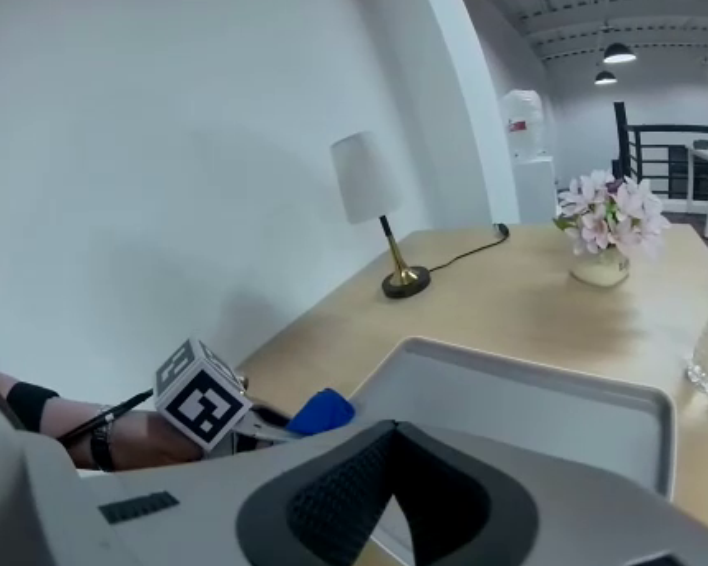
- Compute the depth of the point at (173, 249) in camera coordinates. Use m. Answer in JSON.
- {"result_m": 0.556}
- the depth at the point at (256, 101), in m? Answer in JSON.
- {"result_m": 0.642}
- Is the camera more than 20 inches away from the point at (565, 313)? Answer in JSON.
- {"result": false}
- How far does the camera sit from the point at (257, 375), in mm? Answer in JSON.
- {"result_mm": 565}
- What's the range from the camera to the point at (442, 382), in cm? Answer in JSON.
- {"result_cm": 31.8}
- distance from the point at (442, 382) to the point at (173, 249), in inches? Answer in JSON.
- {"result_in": 25.6}
